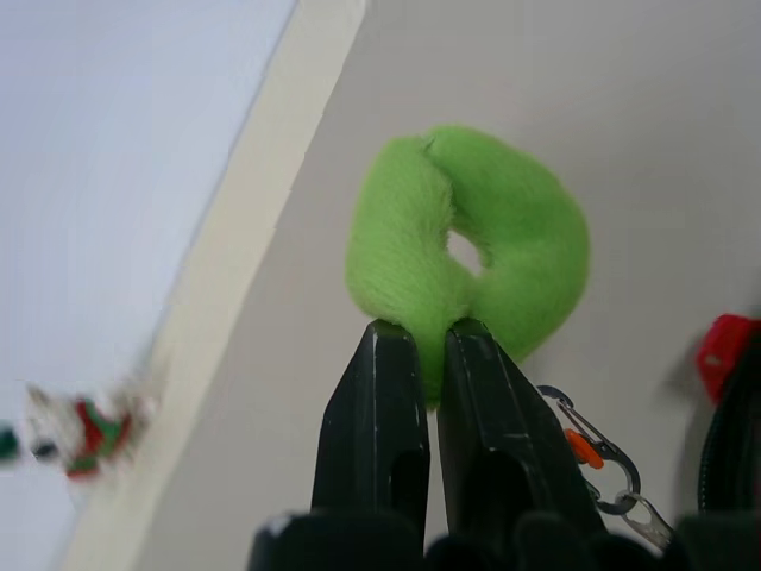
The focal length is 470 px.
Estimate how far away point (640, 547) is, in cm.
5.1
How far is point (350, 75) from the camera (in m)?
0.371
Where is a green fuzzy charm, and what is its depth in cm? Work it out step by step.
Location: (456, 179)
Opposite edges: (389, 144), (534, 349)
Size in pixels = sqrt((534 - 389)^2 + (349 - 144)^2) = 251 px
Actual size: about 5.5 cm
Depth = focal length * actual size / size in pixels = 470 * 5.5 / 251 = 10.3 cm
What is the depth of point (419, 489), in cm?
6.2
